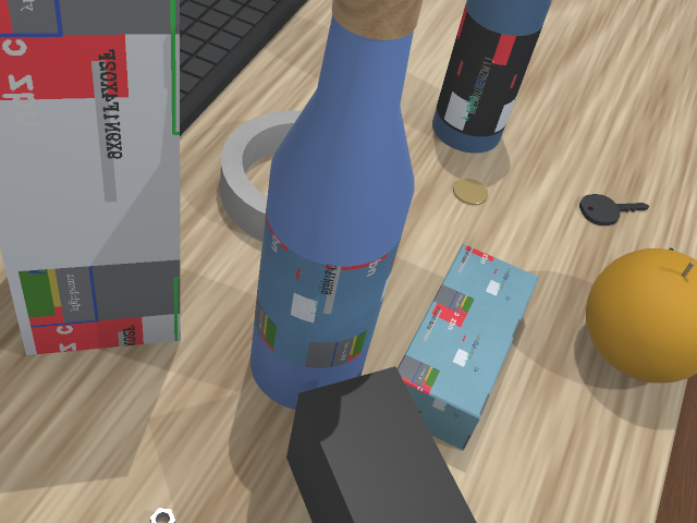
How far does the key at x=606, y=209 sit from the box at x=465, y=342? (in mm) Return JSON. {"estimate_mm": 186}
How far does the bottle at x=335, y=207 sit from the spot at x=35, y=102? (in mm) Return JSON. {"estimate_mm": 118}
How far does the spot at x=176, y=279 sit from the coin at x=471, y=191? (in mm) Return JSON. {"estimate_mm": 227}
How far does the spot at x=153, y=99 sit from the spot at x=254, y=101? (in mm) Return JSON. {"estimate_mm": 266}
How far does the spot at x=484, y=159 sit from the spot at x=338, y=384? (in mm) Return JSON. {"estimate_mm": 261}
